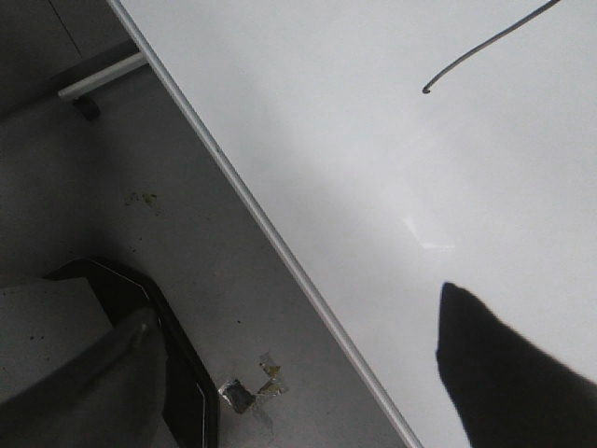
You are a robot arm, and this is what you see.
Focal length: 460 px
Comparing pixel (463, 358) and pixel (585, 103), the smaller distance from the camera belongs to pixel (463, 358).
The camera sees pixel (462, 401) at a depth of 10.2 centimeters.
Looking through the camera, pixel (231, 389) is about 108.3 centimeters away.
